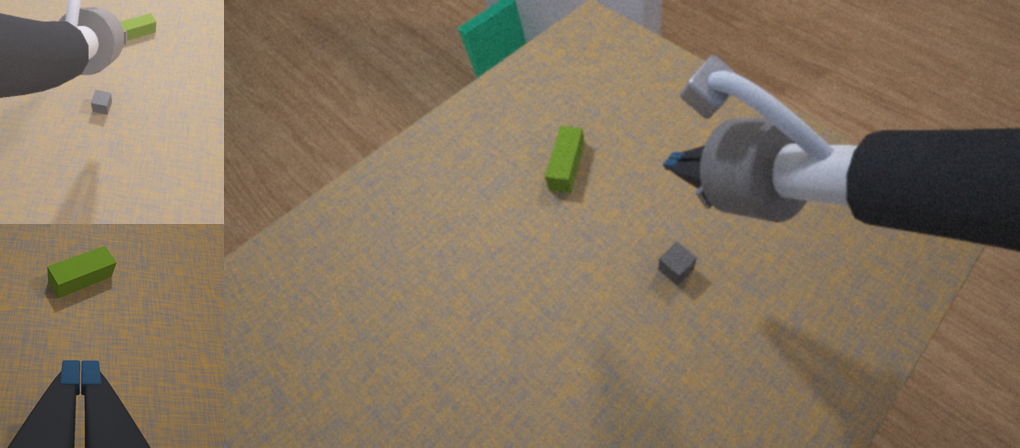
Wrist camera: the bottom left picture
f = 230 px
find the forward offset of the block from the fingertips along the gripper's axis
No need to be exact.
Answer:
221 millimetres.
